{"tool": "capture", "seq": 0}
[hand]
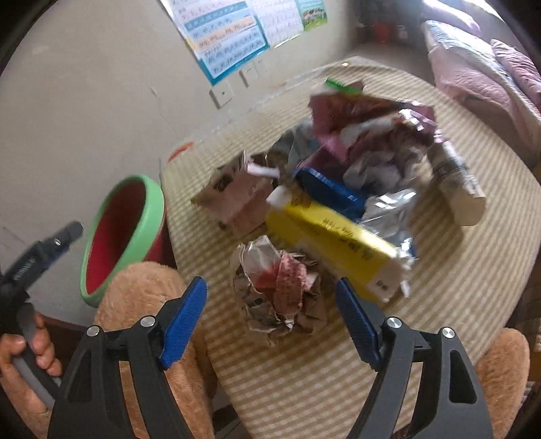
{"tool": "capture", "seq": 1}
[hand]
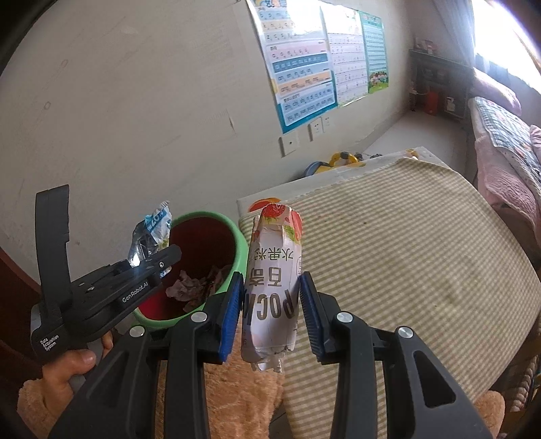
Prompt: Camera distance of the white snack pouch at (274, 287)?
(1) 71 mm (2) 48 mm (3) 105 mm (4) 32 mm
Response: (3) 105 mm

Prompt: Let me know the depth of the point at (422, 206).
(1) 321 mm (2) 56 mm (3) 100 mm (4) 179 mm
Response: (1) 321 mm

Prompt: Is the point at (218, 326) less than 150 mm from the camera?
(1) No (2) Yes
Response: (2) Yes

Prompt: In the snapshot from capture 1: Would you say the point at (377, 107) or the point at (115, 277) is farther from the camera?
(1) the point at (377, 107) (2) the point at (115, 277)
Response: (1) the point at (377, 107)

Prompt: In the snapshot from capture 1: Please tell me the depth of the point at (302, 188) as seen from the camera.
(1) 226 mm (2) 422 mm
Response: (2) 422 mm

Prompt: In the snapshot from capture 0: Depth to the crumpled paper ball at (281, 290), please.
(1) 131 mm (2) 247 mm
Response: (1) 131 mm

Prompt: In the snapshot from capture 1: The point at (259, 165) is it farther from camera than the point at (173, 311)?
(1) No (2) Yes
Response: (2) Yes

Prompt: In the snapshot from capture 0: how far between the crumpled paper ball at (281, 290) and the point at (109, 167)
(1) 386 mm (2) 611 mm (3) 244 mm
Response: (2) 611 mm

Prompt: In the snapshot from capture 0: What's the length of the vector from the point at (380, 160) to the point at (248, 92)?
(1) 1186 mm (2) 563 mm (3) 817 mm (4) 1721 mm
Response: (3) 817 mm

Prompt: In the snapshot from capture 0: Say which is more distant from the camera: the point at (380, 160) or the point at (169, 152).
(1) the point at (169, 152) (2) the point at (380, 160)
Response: (1) the point at (169, 152)

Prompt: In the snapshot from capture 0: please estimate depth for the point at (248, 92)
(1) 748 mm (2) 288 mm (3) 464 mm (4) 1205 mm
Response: (1) 748 mm

